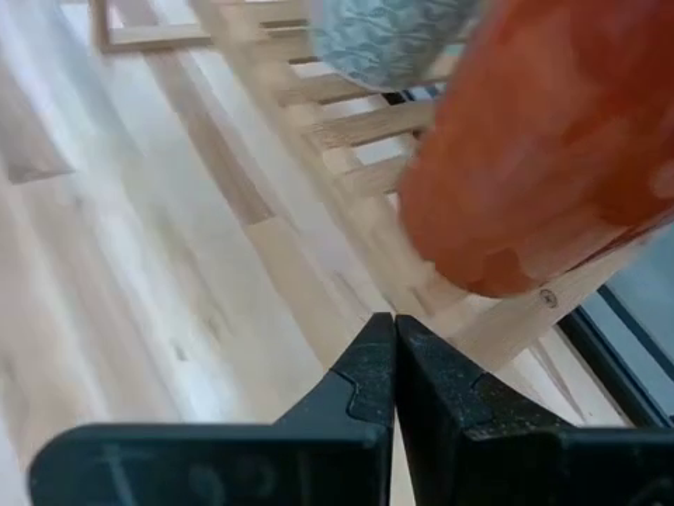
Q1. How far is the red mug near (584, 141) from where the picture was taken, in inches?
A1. 4.3 inches

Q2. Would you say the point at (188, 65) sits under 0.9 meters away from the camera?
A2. yes

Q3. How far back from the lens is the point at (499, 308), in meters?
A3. 0.183 meters

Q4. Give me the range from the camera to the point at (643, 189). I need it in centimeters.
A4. 11.3 centimeters

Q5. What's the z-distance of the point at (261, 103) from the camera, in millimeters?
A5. 214 millimeters

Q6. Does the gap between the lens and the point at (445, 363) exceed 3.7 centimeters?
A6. yes

